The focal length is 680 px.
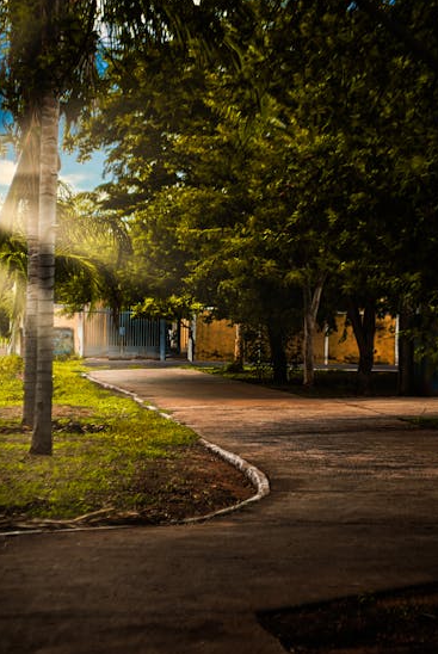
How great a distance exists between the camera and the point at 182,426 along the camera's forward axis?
10.8 metres

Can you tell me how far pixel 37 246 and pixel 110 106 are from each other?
611 inches

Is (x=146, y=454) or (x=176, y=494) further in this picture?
(x=146, y=454)

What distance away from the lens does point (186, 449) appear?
8.79 metres

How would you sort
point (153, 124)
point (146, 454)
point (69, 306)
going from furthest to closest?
1. point (69, 306)
2. point (153, 124)
3. point (146, 454)

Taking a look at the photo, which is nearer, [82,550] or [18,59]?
[82,550]

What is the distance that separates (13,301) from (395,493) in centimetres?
1373

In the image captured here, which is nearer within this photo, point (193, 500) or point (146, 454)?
point (193, 500)

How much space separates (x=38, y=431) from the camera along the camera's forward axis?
803 cm

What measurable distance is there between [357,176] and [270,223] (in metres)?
10.6

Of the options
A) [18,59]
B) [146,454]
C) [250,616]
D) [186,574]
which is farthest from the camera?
[146,454]

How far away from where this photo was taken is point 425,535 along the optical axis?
16.5 feet

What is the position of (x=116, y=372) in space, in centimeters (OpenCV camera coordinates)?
(-372, 167, 2445)

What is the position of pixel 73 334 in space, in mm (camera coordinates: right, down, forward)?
(-7510, 405, 34862)

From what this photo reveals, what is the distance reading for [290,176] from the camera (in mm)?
9326

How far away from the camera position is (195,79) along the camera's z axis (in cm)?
1794

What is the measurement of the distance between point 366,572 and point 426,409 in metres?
10.3

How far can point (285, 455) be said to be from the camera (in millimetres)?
8576

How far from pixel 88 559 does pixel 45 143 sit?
18.5ft

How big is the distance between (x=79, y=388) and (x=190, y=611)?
1415 centimetres

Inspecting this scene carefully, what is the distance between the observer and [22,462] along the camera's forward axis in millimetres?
7573

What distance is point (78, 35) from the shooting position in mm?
4718

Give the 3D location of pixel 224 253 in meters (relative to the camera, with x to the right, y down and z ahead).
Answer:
(0.15, -1.84, 17.31)
